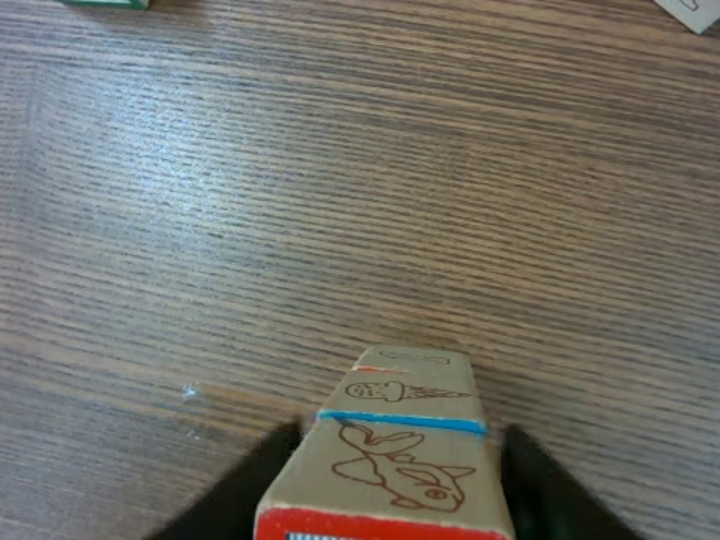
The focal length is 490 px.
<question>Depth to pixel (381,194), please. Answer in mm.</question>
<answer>144 mm</answer>
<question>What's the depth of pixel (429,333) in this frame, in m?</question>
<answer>0.143 m</answer>
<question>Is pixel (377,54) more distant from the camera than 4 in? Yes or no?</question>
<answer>Yes</answer>
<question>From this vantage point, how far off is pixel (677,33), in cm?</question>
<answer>12.8 cm</answer>
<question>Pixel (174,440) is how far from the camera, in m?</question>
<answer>0.158 m</answer>
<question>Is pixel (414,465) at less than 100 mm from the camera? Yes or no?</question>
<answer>Yes</answer>
